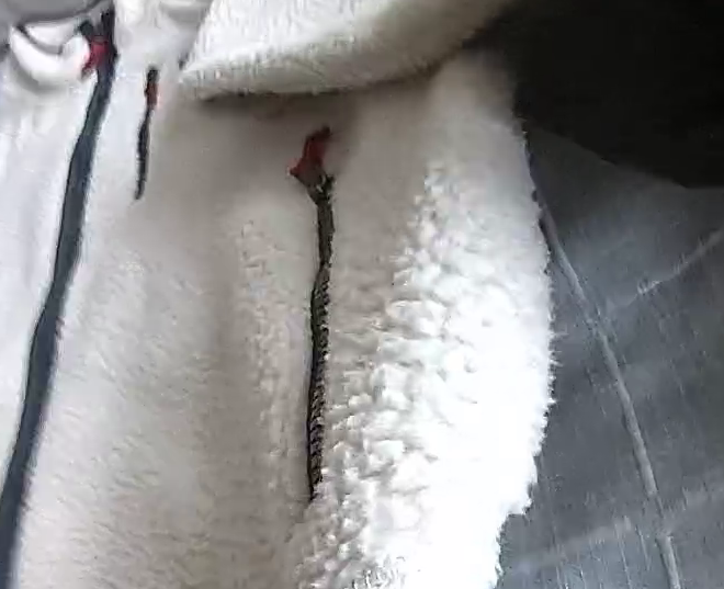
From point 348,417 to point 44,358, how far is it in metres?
0.26

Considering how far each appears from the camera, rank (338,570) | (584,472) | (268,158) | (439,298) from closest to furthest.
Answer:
(338,570), (439,298), (584,472), (268,158)

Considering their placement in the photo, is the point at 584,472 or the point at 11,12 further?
the point at 11,12

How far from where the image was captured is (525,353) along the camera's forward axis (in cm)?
12.7

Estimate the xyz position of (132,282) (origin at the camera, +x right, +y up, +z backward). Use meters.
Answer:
(-0.111, 0.009, -0.318)

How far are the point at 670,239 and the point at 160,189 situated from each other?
25.9 cm

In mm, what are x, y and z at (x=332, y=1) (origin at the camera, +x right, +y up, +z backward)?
(-12, 131, -281)

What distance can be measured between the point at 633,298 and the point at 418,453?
0.12m

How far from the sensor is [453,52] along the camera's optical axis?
19.8 cm

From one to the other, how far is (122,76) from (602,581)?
18.82 inches

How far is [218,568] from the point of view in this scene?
20.6cm

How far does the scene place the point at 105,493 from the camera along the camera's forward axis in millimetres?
247

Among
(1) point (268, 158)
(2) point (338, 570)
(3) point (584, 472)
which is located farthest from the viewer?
(1) point (268, 158)

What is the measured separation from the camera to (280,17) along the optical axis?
29.3 cm

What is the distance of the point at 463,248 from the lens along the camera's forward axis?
140 mm

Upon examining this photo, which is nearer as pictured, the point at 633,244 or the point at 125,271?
the point at 633,244

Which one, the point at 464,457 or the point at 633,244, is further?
the point at 633,244

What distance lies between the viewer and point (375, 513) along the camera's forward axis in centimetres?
10.2

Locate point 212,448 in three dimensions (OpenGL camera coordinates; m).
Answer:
(-0.053, -0.053, -0.231)

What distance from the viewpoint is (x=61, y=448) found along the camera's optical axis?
272 millimetres

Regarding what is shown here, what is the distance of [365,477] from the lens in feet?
0.35

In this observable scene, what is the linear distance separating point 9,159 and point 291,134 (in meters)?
0.37
